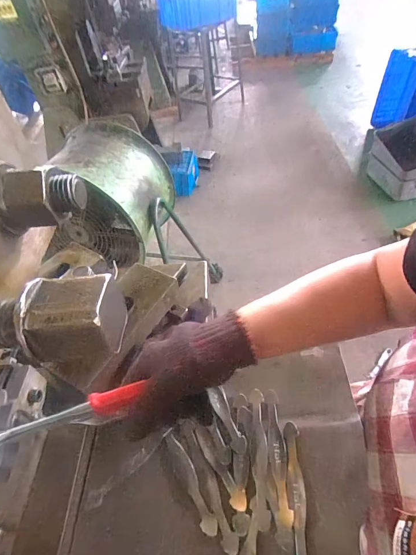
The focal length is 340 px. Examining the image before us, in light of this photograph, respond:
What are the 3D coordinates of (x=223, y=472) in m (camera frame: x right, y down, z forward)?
(0.018, 0.224, 0.386)

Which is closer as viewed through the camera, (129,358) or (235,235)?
(129,358)

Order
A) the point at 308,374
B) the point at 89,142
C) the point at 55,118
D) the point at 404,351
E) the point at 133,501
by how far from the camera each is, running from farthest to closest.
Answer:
the point at 55,118 → the point at 89,142 → the point at 308,374 → the point at 133,501 → the point at 404,351

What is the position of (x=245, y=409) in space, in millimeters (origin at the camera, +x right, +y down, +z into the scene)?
(49, 168, 429)

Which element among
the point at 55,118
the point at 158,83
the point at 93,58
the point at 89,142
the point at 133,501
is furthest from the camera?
the point at 158,83

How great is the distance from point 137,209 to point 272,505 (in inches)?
33.78

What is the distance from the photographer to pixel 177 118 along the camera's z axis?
2473 mm

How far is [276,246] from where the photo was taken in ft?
5.497

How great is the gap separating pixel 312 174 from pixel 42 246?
186.6cm

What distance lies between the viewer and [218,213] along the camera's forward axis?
5.821 ft

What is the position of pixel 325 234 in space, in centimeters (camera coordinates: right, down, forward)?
(59.1, -21.6, 169.2)

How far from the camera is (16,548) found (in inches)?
13.04

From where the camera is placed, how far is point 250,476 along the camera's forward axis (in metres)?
0.377

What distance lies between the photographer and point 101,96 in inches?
62.60

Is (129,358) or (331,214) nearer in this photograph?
(129,358)

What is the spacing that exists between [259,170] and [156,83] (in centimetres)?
112.1

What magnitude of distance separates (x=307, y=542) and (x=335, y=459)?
0.276ft

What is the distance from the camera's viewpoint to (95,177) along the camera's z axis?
94.4 centimetres

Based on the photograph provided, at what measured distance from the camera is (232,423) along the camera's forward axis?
41.8 centimetres

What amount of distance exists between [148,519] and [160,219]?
895 mm

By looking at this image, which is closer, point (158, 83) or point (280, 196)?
point (280, 196)

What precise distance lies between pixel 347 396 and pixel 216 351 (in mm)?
211

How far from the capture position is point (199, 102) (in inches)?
101.96
